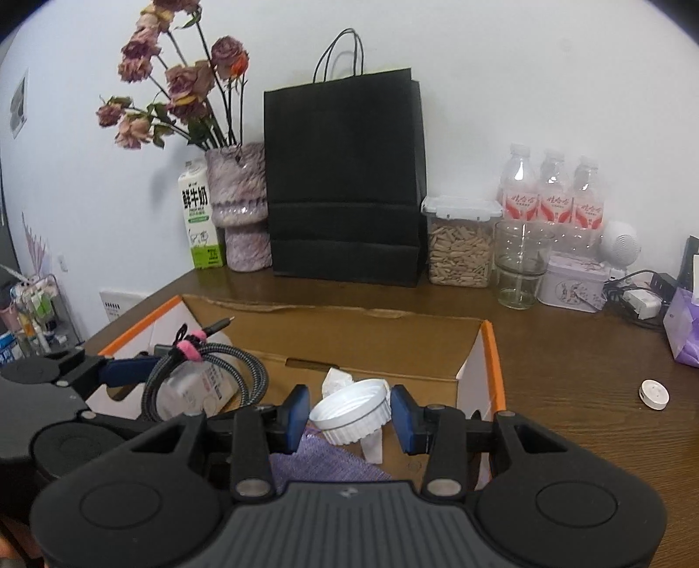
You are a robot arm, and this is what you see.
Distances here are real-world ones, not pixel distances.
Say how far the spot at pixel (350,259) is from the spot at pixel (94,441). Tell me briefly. Estimated: 17.8 inches.
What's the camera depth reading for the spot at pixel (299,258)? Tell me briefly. That's 21.3 inches.
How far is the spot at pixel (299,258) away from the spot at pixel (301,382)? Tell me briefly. Just about 11.2 inches.
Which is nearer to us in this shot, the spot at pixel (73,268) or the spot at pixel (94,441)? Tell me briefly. The closer one is the spot at pixel (94,441).
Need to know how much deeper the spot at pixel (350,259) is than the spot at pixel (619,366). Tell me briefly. About 9.0 inches further away.
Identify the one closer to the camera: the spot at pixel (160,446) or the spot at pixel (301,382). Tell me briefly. I'd say the spot at pixel (160,446).
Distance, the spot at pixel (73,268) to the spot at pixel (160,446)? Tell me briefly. Best guess: 63.6 inches.
